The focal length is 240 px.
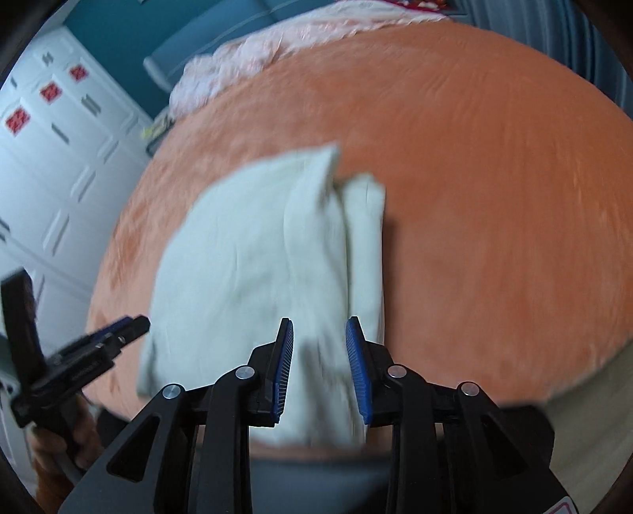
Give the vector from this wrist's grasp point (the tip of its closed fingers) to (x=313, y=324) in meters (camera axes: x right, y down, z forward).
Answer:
(-0.005, 0.004, 0.036)

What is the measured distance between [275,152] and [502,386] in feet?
1.479

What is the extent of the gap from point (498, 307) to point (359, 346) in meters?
0.146

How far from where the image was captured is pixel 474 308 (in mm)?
170

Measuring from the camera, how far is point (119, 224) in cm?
69.0

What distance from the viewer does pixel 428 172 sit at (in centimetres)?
24.8

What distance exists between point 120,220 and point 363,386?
1.018 m

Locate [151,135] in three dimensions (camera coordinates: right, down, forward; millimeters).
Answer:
(-1383, -1081, 1464)

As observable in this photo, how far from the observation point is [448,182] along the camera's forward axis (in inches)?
9.12

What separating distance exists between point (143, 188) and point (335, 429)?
99.0cm

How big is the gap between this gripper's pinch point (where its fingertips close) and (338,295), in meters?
0.049

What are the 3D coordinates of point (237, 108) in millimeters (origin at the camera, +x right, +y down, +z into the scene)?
(-274, -533, 673)

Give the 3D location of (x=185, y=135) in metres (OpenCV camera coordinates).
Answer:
(-0.580, -0.567, 0.840)

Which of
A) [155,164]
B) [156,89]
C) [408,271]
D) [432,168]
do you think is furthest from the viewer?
[156,89]

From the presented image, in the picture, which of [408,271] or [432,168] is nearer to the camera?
[408,271]

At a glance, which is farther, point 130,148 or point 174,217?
point 130,148

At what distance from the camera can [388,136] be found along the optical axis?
303mm

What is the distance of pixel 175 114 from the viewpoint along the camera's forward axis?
114.9 centimetres

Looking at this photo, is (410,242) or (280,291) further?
(410,242)

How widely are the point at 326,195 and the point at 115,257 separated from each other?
28.22 inches

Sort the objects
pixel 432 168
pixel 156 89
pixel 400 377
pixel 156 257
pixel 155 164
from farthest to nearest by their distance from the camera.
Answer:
pixel 156 89, pixel 155 164, pixel 156 257, pixel 432 168, pixel 400 377

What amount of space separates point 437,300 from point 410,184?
136 mm

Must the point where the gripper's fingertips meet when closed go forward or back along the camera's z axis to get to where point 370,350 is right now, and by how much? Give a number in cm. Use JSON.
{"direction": "back", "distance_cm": 3.4}

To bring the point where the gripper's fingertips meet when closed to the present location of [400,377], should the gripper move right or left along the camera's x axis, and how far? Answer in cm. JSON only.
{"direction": "right", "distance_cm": 2.7}

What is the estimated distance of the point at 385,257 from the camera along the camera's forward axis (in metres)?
0.224

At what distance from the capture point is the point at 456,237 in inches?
7.96

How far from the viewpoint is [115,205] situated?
1210 millimetres
